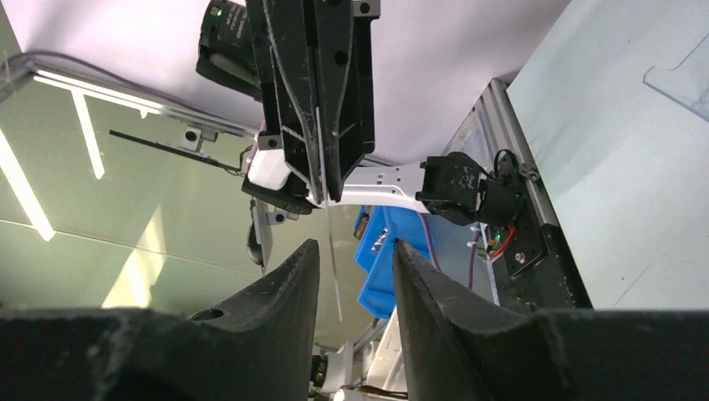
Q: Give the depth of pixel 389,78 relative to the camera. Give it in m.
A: 0.730 m
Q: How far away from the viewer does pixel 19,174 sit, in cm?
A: 120.6 cm
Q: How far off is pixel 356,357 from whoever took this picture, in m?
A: 1.067 m
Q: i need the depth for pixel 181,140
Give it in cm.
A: 86.6 cm
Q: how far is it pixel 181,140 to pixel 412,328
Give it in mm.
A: 905 mm
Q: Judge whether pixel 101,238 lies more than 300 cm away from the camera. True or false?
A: False
